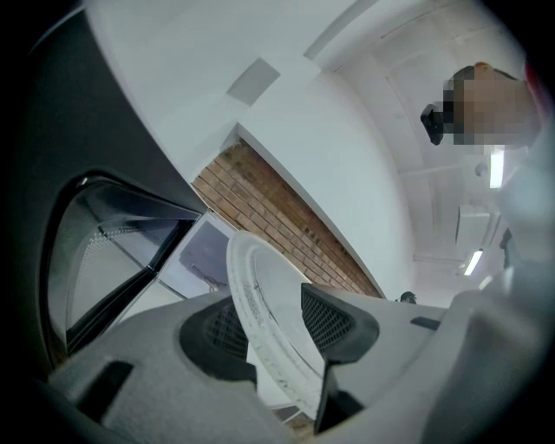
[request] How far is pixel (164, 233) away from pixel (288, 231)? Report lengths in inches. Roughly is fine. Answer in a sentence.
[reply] A straight line from pixel (164, 233) to pixel (288, 231) would be 27 in long.
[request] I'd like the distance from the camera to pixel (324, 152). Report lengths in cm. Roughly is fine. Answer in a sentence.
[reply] The distance between the lens and pixel (324, 152) is 77 cm.
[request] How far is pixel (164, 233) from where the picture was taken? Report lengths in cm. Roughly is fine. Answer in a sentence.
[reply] From the lens, pixel (164, 233) is about 19 cm away.
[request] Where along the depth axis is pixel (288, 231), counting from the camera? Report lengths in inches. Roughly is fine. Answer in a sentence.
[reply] Looking through the camera, pixel (288, 231) is about 33 in away.
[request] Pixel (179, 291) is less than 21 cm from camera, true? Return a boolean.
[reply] False
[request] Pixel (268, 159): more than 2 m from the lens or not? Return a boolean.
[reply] False
